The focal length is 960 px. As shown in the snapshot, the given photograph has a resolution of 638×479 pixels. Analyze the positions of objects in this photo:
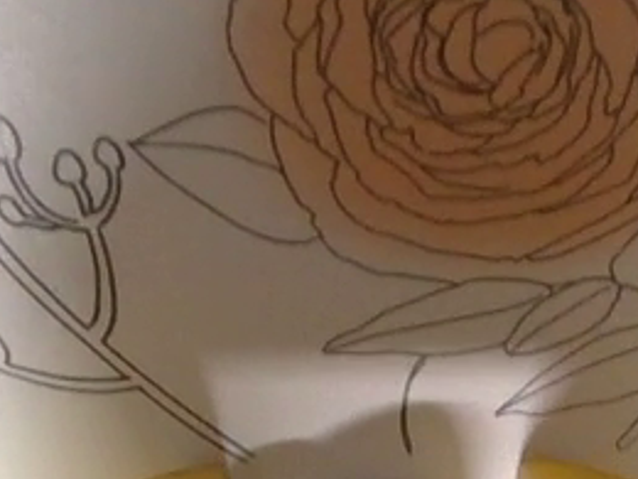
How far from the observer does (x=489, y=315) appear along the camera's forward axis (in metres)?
0.081

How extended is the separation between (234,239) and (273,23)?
0.062ft

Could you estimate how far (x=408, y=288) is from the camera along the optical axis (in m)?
0.080

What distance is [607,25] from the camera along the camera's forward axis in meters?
0.066

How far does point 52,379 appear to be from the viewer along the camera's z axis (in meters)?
0.086

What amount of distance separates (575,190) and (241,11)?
29 mm

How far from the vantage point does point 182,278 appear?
0.261ft

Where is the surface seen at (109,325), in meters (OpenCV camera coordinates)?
(-0.018, 0.007, 0.083)

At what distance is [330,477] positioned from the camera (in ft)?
0.306

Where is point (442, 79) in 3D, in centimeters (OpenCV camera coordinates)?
(0.9, -1.2, 6.8)

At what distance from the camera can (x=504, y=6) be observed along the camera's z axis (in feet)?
0.213

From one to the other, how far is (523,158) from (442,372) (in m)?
0.022

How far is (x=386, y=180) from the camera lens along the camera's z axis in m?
0.074

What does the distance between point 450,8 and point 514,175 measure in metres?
0.015

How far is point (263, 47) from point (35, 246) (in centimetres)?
2.6

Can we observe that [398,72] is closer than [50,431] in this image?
Yes

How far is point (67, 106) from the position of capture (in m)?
0.070

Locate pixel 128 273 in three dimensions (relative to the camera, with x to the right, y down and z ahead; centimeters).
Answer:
(-1.5, 0.3, 7.9)
